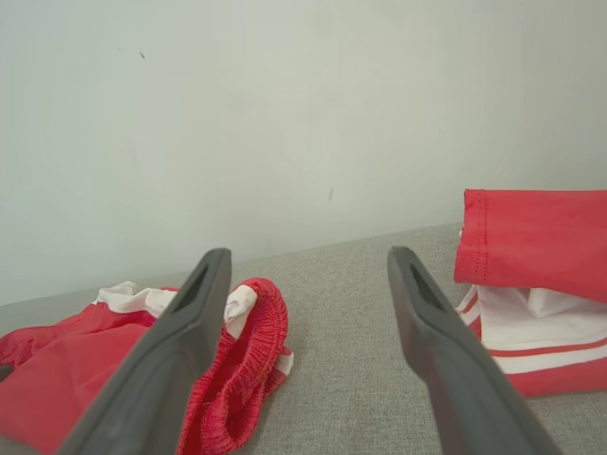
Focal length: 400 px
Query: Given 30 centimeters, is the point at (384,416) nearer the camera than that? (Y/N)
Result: Y
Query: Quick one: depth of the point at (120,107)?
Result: 53.1 centimeters
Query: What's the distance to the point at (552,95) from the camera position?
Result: 42.8 centimeters
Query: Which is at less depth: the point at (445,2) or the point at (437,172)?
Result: the point at (445,2)
